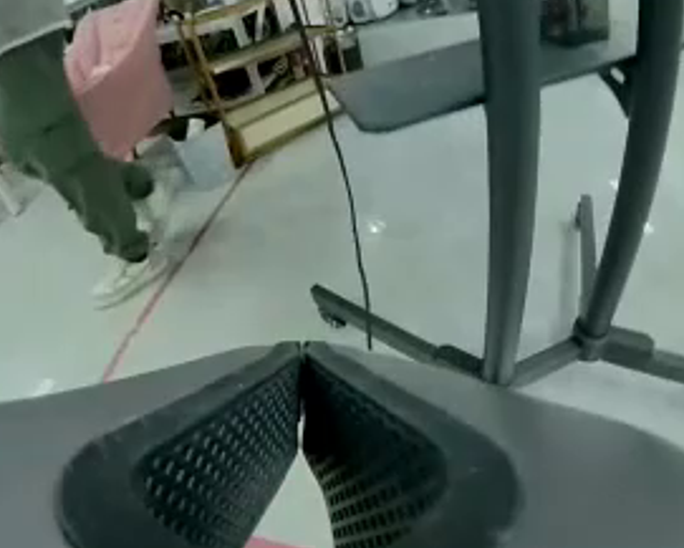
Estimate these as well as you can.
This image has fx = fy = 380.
If you measured straight from the spot at pixel (442, 29) to the spot at pixel (435, 226) with a ruler, what would you get? (Unit: centimetres)
150.6
Locate a stand pole with one point. If something is missing from the image, reply 'missing'.
(508, 3)
What's the depth to the spot at pixel (548, 268)? (Unit: centimetres)
93.9
